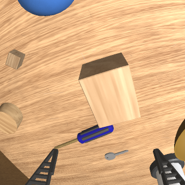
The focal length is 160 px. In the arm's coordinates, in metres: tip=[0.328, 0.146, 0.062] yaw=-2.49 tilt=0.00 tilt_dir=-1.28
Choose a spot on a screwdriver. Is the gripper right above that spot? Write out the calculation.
Screwdriver: pixel (90, 135)
Going straight down, the gripper lands at: (104, 115)
Gap right in the image ≈ -0.021 m
Gap up in the image ≈ -0.068 m
Image right, in the arm's axes = (cos(yaw), sin(yaw)) = (cos(-2.49), sin(-2.49)) = (-0.795, -0.606)
Image up, in the arm's axes = (-sin(yaw), cos(yaw)) = (0.606, -0.795)
Move = gap right × image right + gap up × image up = -0.021 × (-0.795, -0.606) + (-0.068) × (0.606, -0.795) = (-0.025, 0.067) m
Goal = tip + move = (0.328, 0.146) + (-0.025, 0.067) = (0.303, 0.213) m
Distance to move = √((-0.025)² + 0.067²) = 0.072 m
Lined up (within 0.02 m)? 0.072 ≥ 0.02, so no
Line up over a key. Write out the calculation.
Key: pixel (113, 155)
Going straight down, the gripper lands at: (104, 115)
Gap right in the image ≈ 0.027 m
Gap up in the image ≈ -0.145 m
Image right, in the arm's axes = (cos(yaw), sin(yaw)) = (cos(-2.49), sin(-2.49)) = (-0.795, -0.606)
Image up, in the arm's axes = (-sin(yaw), cos(yaw)) = (0.606, -0.795)
Move = gap right × image right + gap up × image up = 0.027 × (-0.795, -0.606) + (-0.145) × (0.606, -0.795) = (-0.109, 0.099) m
Goal = tip + move = (0.328, 0.146) + (-0.109, 0.099) = (0.219, 0.245) m
Distance to move = √((-0.109)² + 0.099²) = 0.147 m
Lined up to begin with (within 0.02 m)? 0.147 ≥ 0.02, so no
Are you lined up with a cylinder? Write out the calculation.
Cylinder: pixel (7, 118)
Going straight down, the gripper lands at: (104, 115)
Gap right in the image ≈ -0.158 m
Gap up in the image ≈ -0.029 m
Image right, in the arm's axes = (cos(yaw), sin(yaw)) = (cos(-2.49), sin(-2.49)) = (-0.795, -0.606)
Image up, in the arm's axes = (-sin(yaw), cos(yaw)) = (0.606, -0.795)
Move = gap right × image right + gap up × image up = -0.158 × (-0.795, -0.606) + (-0.029) × (0.606, -0.795) = (0.108, 0.119) m
Goal = tip + move = (0.328, 0.146) + (0.108, 0.119) = (0.436, 0.265) m
Distance to move = √(0.108² + 0.119²) = 0.161 m
Lined up (within 0.02 m)? 0.161 ≥ 0.02, so no
